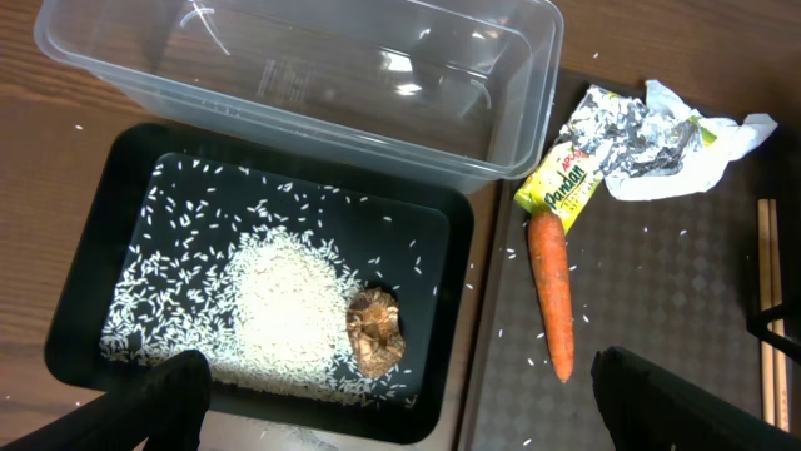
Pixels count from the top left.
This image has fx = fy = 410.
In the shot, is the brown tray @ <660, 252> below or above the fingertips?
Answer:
Above
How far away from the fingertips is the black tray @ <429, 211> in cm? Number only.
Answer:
25.3
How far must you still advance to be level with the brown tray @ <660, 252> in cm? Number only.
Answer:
24.0
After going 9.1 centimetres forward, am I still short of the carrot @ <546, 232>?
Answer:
Yes
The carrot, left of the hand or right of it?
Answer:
right
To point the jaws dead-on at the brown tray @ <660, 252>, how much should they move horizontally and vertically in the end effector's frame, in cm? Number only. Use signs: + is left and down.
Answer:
(-22.7, 10.6)
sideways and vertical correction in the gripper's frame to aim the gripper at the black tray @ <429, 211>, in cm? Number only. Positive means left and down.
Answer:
(-2.2, 6.7)
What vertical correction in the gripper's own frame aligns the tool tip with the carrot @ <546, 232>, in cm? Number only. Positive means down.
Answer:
7.4
